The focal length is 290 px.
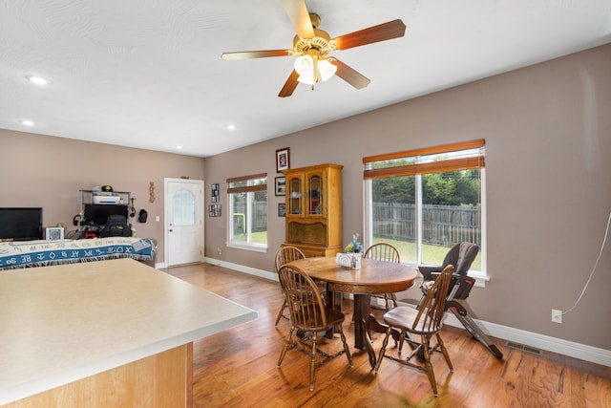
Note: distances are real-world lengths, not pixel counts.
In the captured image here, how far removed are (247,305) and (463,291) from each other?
2610mm

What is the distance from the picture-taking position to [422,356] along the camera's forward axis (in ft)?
7.98

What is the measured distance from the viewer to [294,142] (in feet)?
16.2

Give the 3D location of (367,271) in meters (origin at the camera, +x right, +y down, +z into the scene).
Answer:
(0.54, 0.60, 2.55)

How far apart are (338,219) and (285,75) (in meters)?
2.08

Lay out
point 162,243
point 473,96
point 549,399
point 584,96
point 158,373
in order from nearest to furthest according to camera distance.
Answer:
point 158,373 < point 549,399 < point 584,96 < point 473,96 < point 162,243

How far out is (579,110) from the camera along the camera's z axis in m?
2.49

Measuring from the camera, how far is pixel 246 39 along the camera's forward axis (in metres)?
2.28

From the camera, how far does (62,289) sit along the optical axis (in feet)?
4.33

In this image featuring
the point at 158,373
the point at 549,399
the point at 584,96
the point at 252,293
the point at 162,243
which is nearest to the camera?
the point at 158,373

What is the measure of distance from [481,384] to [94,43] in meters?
3.95

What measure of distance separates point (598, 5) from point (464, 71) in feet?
3.20

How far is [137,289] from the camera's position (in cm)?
132

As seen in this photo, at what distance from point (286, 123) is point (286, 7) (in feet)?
9.54

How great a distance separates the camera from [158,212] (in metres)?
6.26

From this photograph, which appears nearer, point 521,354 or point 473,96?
point 521,354

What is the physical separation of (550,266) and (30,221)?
7094 millimetres

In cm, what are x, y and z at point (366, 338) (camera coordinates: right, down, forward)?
(50, 112, 240)

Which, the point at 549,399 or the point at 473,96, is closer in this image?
the point at 549,399

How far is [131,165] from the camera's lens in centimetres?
590

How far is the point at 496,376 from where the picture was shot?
221 cm

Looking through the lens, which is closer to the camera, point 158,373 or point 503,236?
point 158,373

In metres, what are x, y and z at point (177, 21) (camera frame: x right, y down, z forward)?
(-0.91, -1.30, 2.06)
